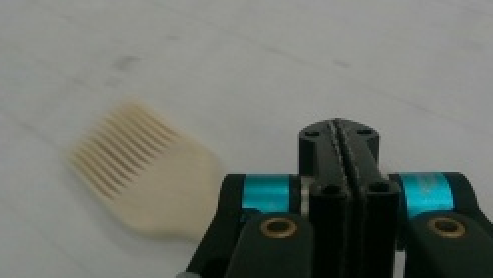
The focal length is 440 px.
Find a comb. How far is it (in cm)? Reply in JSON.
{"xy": [144, 177], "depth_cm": 13.8}
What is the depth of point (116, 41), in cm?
17.5
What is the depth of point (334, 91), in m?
0.15
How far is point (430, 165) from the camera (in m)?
0.13
